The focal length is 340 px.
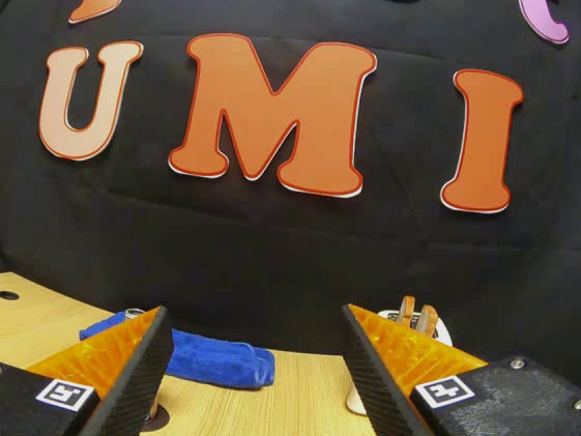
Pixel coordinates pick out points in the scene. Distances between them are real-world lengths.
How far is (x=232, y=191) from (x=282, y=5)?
0.461 feet

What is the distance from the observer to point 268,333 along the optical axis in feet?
0.632

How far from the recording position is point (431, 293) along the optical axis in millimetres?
177

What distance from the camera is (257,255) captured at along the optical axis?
183 mm

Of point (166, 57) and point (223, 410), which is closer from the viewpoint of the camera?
point (223, 410)

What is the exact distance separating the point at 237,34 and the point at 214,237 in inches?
5.55

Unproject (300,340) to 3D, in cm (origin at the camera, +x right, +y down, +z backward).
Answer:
(0.8, 8.6, -19.3)

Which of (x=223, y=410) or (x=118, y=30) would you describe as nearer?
(x=223, y=410)

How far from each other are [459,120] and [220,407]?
205mm

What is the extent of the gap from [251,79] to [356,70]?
0.201 ft

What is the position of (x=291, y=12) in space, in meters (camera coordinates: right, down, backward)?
(0.005, -0.145, -0.173)

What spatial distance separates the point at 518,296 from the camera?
174mm

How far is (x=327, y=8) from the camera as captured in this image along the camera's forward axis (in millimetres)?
171

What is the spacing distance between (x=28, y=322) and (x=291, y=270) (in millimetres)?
163

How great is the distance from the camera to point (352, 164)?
17.0 cm

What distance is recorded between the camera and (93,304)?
0.653ft

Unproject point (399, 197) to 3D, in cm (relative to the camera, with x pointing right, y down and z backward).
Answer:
(5.8, -1.1, -17.1)

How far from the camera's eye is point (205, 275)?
0.187 meters

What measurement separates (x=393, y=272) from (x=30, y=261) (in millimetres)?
254

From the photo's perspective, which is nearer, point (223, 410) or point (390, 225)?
point (223, 410)

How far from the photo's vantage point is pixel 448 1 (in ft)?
0.533
